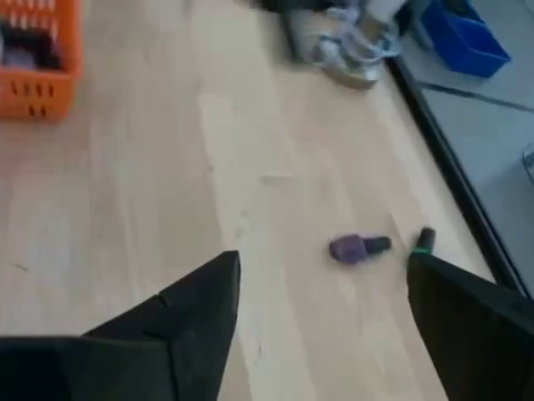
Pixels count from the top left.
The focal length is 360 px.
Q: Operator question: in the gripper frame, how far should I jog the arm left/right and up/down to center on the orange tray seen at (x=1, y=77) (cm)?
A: 19.1 centimetres left and 5.0 centimetres up
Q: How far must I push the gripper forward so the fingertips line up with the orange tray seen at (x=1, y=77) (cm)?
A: about 14.1 centimetres
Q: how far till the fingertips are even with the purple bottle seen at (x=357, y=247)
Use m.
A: about 0.186 metres
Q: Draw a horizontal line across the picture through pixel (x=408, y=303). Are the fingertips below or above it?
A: above
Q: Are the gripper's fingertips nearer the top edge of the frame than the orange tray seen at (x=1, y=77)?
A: no
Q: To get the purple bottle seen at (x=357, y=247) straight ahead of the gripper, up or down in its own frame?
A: down
